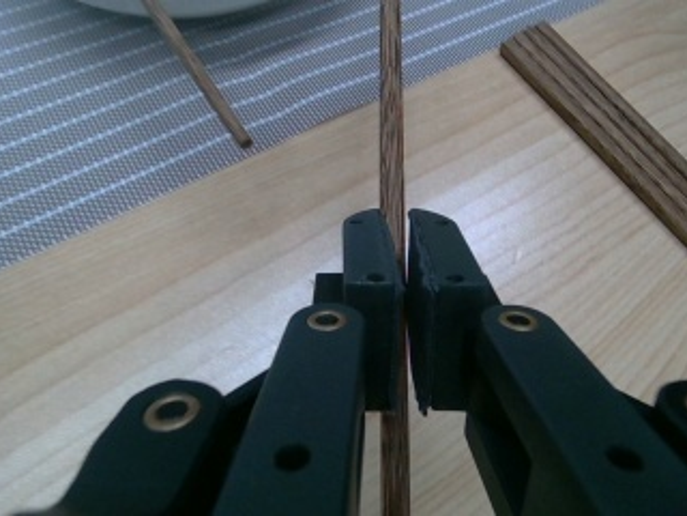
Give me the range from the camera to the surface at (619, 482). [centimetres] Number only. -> 5
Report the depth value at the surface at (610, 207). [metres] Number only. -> 0.18
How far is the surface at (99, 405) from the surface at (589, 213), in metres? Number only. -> 0.19
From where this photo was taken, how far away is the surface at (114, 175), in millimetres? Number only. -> 182
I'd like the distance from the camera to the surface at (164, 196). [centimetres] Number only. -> 18
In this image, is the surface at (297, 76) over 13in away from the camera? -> No
